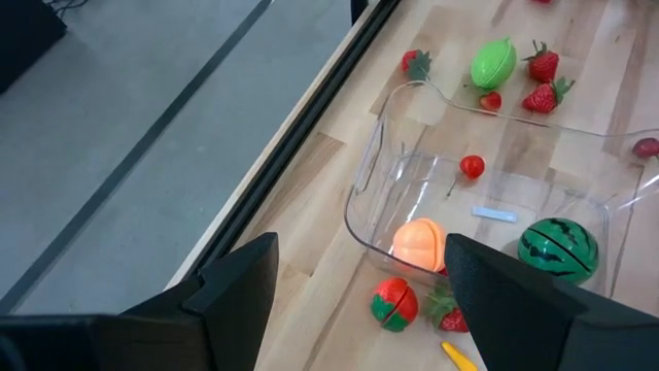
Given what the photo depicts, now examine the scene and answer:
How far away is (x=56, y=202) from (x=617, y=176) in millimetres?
1960

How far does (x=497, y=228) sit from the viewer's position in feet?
1.151

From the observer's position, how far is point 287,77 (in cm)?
163.0

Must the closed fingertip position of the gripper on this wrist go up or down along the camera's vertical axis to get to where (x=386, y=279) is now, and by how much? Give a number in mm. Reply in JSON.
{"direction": "down", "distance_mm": 68}

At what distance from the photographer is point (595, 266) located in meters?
0.277

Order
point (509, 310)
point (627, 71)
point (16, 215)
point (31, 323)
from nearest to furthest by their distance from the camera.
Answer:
point (31, 323) < point (509, 310) < point (627, 71) < point (16, 215)

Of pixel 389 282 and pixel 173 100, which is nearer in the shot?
pixel 389 282

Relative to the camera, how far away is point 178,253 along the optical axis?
51.58 inches

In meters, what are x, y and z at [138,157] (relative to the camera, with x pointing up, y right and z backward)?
(0.151, -0.914, -1.562)

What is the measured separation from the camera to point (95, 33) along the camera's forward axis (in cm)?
202.1

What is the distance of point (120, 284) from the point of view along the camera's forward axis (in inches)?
50.90

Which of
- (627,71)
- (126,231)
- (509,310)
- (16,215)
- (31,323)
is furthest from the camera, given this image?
(16,215)

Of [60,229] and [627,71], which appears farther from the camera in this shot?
[60,229]

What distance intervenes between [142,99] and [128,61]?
0.340 metres

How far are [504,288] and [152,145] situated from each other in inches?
69.32

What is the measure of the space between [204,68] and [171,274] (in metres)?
1.079

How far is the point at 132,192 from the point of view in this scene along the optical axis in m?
1.479

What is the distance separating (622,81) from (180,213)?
141.5 cm

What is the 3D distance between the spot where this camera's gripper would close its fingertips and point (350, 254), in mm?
255

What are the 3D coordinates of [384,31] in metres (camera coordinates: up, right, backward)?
(0.235, 0.078, -0.496)

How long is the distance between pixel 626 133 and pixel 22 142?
2362mm

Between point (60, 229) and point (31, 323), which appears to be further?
point (60, 229)

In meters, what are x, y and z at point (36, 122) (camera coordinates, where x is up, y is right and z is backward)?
(0.358, -1.577, -1.758)

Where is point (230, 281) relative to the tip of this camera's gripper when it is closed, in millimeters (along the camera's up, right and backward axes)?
(0, -32, 39)

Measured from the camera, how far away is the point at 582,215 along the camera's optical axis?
345mm

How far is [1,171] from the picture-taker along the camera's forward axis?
1637 mm

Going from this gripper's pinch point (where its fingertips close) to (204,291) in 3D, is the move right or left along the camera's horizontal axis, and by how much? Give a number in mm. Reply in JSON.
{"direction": "left", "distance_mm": 36}
